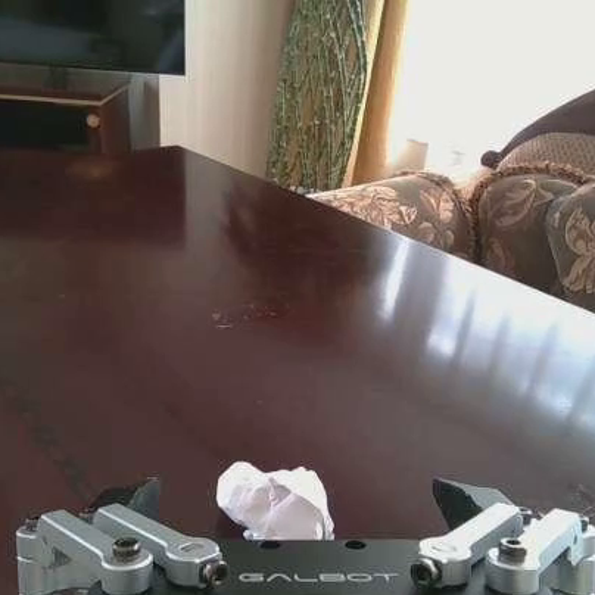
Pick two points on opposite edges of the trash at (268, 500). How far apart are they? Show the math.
Physical span ≈ 4.3 cm
Opposite edges: (217, 500), (327, 500)
Apparent span = 327 − 217 = 110 px
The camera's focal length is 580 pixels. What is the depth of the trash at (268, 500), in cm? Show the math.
Distance from the camera = focal length × physical span ÷ apparent span = 580 × 4.3 ÷ 110 = 22.7 cm
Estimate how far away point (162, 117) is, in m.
2.450
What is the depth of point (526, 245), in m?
1.346
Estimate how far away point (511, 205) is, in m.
1.373
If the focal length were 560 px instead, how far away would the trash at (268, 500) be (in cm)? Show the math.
Distance from the camera = focal length × physical span ÷ apparent span = 560 × 4.3 ÷ 110 = 21.9 cm
